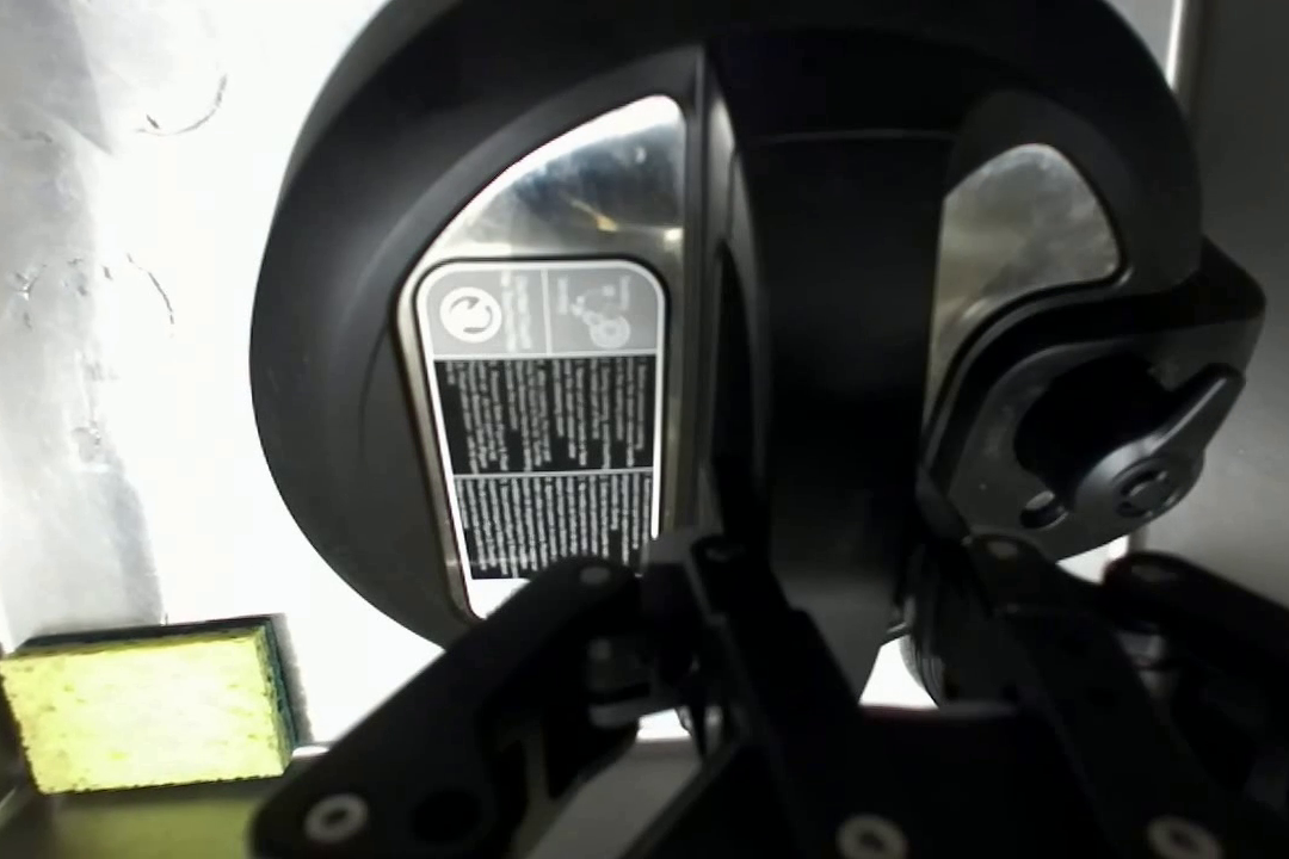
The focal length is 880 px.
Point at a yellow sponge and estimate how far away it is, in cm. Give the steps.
Pixel: (147, 705)
Endpoints: (16, 718), (284, 696)
Size in the image = sqrt((284 - 16)^2 + (718 - 696)^2) = 269 px
Actual size: about 12.1 cm
Distance = focal length * actual size / size in the image = 880 * 12.1 / 269 = 39.6 cm
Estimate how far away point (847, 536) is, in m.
0.143
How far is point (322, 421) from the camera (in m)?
0.174
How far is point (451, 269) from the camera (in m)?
0.158
